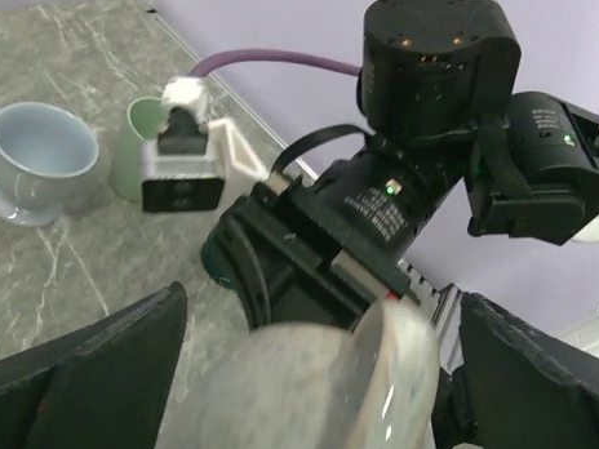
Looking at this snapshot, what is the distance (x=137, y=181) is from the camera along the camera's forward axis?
57.3 cm

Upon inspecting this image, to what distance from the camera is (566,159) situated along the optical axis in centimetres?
24.6

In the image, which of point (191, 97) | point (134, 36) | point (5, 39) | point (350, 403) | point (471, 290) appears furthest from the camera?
point (471, 290)

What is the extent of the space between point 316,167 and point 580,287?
0.47 metres

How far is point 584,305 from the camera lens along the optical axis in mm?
777

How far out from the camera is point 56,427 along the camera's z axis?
85 millimetres

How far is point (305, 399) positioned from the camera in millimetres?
138

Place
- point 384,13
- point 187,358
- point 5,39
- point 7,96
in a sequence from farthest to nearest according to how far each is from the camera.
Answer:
point 5,39 → point 7,96 → point 187,358 → point 384,13

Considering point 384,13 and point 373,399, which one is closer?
point 373,399

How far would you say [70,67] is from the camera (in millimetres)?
669

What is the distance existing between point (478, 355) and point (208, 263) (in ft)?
1.64

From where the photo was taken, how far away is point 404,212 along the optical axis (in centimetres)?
25.2

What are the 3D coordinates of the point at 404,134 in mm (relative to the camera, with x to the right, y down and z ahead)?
(52, -44, 245)

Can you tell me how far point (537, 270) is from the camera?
787mm

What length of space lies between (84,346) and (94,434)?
0.02 meters

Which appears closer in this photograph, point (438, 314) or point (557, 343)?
point (557, 343)

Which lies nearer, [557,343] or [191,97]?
[557,343]

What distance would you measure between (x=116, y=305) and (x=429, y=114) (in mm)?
399

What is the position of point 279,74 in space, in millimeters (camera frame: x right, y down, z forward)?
(-31, -246, 839)

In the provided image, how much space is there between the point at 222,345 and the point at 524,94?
0.41m

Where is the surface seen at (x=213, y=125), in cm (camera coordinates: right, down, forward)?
(-4.1, -4.8, 25.3)

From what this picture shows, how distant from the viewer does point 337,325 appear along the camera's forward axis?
23.1cm

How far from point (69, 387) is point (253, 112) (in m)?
0.78
